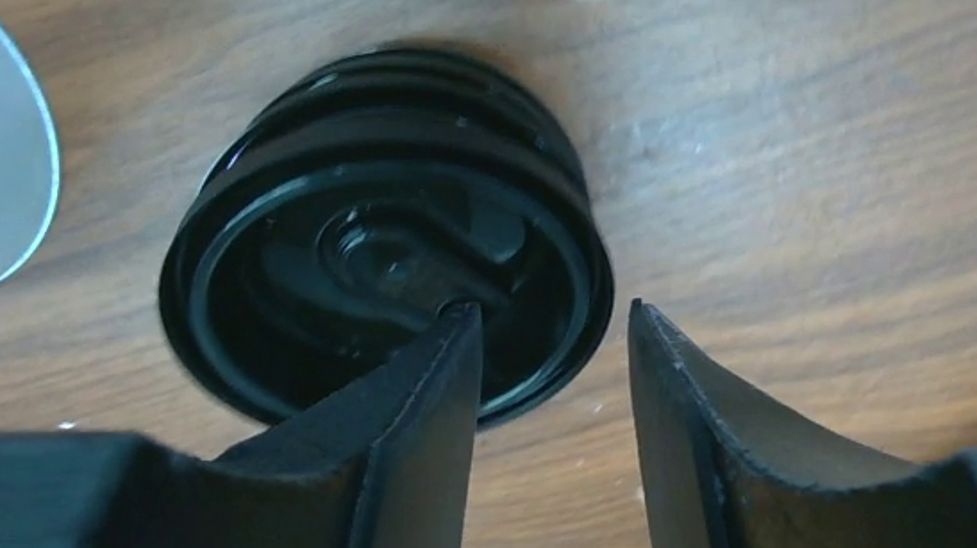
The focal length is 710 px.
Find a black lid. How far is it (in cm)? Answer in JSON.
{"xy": [411, 216], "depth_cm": 14.8}
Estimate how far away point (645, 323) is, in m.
0.128
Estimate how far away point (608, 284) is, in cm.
14.7
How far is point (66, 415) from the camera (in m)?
0.223
